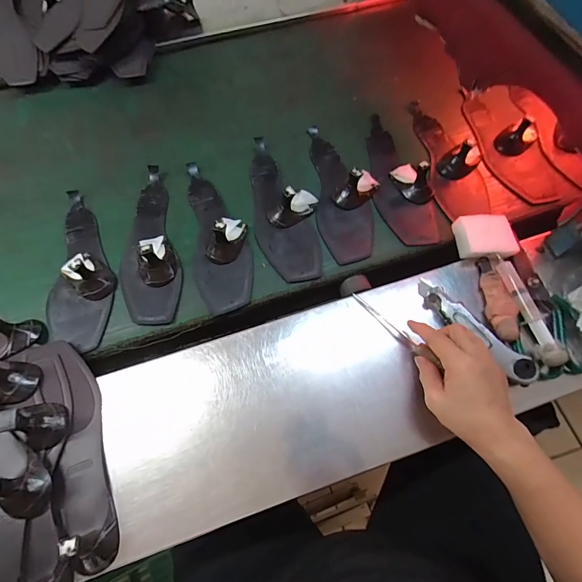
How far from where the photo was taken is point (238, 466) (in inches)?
15.25

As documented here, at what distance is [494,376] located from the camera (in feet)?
1.142

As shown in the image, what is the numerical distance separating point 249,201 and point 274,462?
37.1cm

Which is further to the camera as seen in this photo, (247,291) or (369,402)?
(247,291)

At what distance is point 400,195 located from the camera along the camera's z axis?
55.3 centimetres

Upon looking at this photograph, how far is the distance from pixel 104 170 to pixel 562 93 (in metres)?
0.653

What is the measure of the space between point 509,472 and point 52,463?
461mm

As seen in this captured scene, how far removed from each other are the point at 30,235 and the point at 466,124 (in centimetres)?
74.3

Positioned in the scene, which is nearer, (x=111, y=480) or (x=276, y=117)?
(x=111, y=480)

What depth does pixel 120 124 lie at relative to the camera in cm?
64.2

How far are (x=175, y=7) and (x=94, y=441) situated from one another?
0.776 metres

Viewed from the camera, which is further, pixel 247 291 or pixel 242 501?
pixel 247 291

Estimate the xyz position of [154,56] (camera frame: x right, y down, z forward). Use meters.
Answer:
(-0.267, -0.459, 0.692)

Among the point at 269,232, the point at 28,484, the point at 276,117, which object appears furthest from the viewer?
the point at 276,117

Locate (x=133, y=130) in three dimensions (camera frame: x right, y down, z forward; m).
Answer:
(-0.283, -0.288, 0.634)

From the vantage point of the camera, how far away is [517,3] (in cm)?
44.3

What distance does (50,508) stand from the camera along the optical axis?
0.363 m

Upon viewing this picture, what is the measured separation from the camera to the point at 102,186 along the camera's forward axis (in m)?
0.565

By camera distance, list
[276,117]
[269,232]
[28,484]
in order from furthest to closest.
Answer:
[276,117], [269,232], [28,484]

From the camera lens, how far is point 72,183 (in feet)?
1.845

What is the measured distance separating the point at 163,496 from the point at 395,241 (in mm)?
433

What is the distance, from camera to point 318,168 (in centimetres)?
57.3

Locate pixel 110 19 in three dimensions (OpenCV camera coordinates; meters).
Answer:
(-0.305, -0.458, 0.595)
